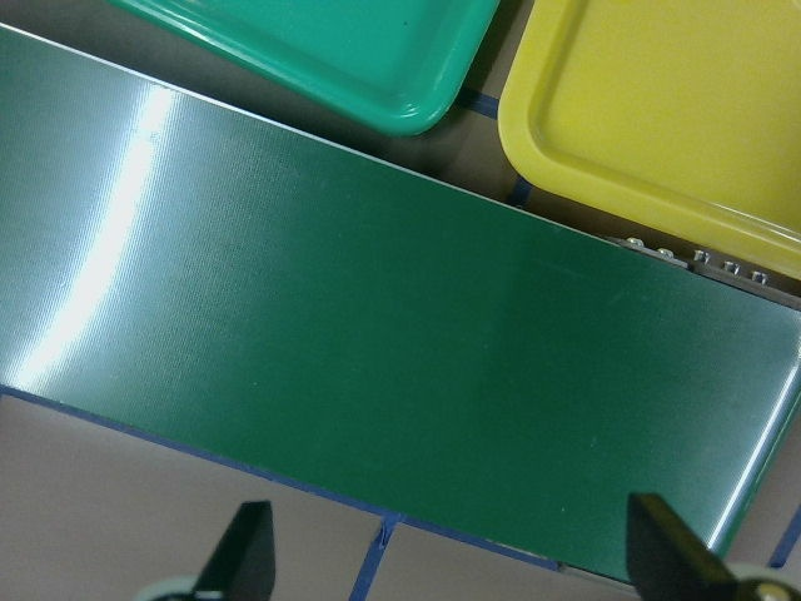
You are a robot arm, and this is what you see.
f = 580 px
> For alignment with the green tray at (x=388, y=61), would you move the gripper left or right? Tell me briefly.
My answer: left.
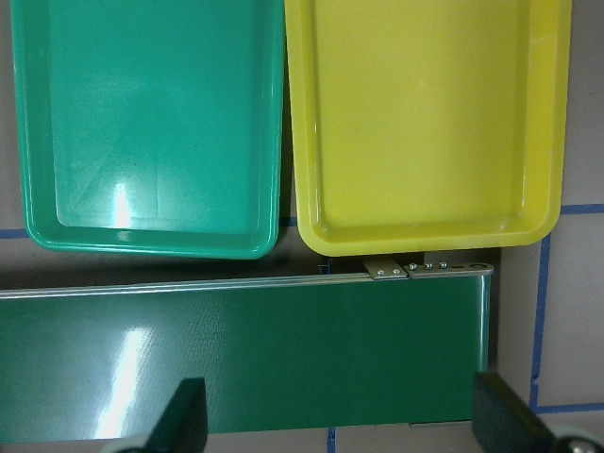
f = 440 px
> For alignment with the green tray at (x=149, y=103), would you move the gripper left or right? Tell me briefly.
My answer: left.
